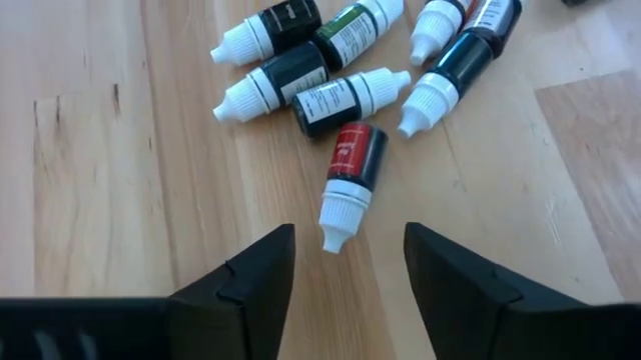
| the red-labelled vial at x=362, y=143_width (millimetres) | 17 |
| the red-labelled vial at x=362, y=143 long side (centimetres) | 4.9 |
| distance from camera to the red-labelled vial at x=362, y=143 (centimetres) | 11.8 |
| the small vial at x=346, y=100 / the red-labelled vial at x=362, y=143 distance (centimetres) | 1.8 |
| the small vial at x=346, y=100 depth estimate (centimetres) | 12.3 |
